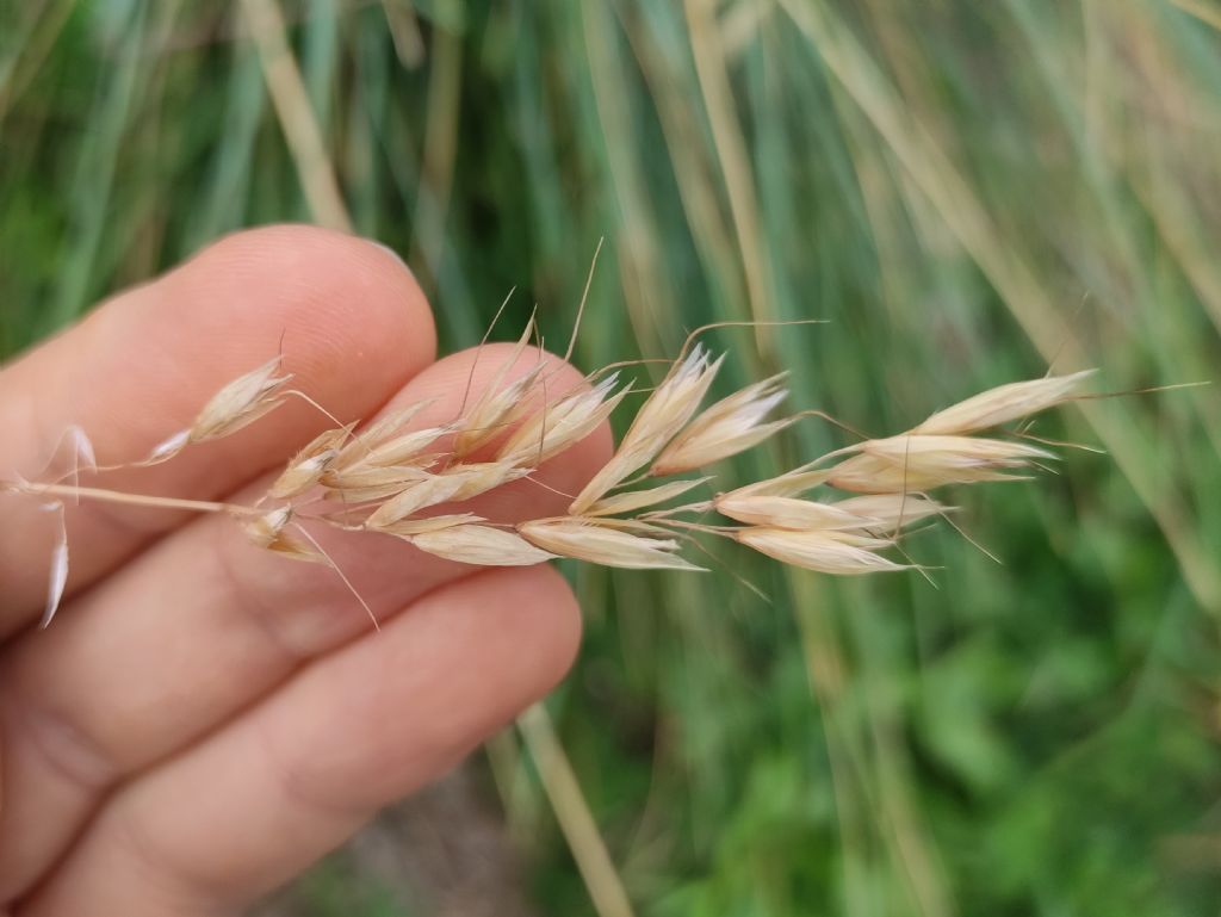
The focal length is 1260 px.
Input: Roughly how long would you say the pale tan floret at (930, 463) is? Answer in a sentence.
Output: I'd say 19 mm.
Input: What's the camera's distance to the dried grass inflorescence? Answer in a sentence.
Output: It's 111 mm away.
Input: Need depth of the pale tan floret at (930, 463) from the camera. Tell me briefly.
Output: Somewhere near 107 mm.
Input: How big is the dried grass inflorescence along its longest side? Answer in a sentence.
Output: I'd guess 91 mm.
